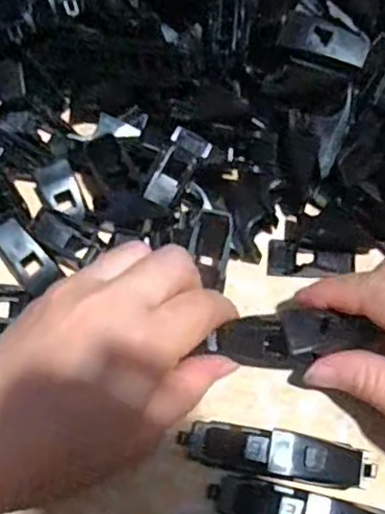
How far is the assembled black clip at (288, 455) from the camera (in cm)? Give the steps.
Edges: (176, 439), (375, 471)
Physical size ≈ 8.6 cm
Apparent size = √((375 - 176)² + (471 - 439)²) = 202 px
Focal length ≈ 590 px
Depth = focal length · physical size / apparent size = 590 · 8.6 / 202 = 25.1 cm
